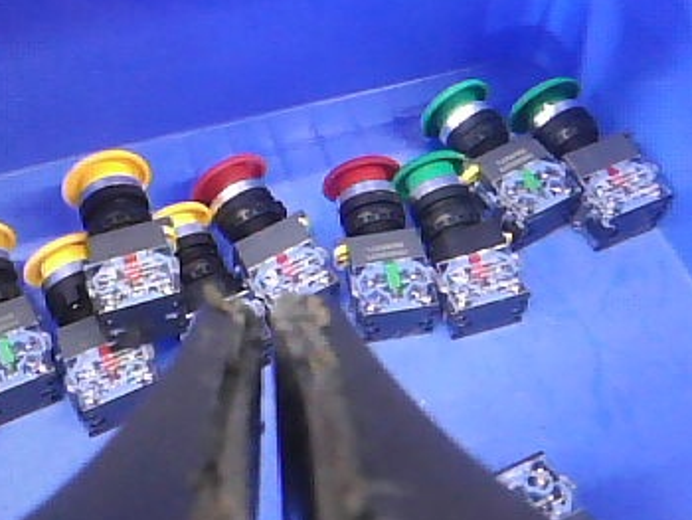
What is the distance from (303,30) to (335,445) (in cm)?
38.6

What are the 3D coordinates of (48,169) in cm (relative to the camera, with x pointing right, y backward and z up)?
(-14.6, -46.7, 4.4)

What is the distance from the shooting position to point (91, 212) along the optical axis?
400 millimetres

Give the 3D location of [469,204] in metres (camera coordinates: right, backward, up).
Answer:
(0.055, -0.439, 0.025)

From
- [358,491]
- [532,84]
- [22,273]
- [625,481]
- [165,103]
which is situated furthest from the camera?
[532,84]

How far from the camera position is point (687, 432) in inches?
16.41

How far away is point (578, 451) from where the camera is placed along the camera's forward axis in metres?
0.411

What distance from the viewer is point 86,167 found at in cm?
40.5

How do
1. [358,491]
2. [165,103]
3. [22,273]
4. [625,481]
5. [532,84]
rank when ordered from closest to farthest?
[358,491], [625,481], [22,273], [165,103], [532,84]

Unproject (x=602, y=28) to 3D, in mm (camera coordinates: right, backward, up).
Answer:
(120, -460, 109)

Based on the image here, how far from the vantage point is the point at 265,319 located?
0.420 m

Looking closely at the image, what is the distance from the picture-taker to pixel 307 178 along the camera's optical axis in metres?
0.478

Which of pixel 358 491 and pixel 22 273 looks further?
pixel 22 273

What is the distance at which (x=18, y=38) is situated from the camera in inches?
15.61

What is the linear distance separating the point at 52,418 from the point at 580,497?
0.700ft

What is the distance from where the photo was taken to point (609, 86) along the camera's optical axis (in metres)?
0.468

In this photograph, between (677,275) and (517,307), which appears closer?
(517,307)

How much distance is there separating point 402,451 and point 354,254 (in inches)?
13.29

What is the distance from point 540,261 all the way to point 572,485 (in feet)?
0.332

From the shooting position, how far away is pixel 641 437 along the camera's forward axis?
415mm

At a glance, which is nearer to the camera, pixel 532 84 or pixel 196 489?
pixel 196 489

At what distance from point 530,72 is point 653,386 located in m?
0.177

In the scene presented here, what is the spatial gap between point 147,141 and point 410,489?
420 mm
